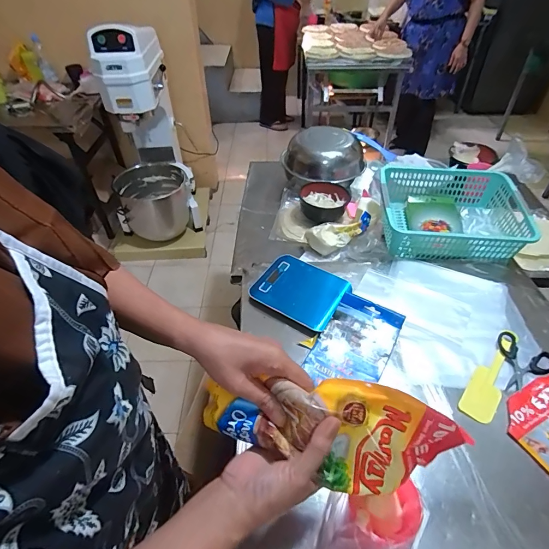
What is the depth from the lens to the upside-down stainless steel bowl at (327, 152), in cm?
109.7
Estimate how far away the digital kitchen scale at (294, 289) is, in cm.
70.9
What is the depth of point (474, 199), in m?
0.798
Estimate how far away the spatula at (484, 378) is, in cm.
58.8
